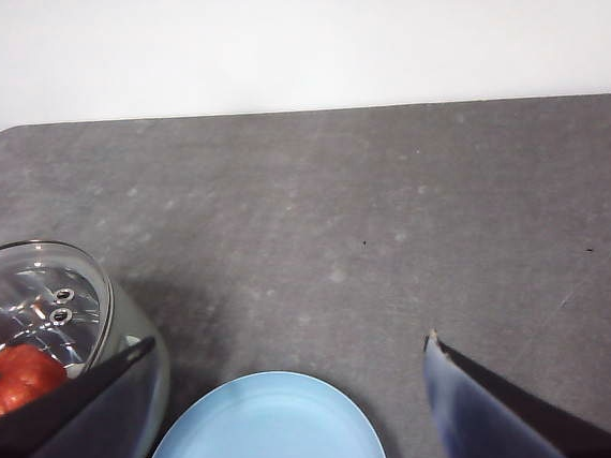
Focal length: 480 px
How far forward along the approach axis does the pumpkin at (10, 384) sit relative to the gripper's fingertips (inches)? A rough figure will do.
8 inches
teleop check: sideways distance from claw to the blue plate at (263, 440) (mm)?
Left: 24 millimetres
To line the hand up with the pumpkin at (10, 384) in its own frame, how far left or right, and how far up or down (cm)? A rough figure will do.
Left: 22 centimetres, down: 16 centimetres
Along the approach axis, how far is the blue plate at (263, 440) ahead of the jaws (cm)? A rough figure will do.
22 centimetres
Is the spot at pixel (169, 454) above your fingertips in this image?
No
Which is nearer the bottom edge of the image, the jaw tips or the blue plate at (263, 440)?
The blue plate at (263, 440)
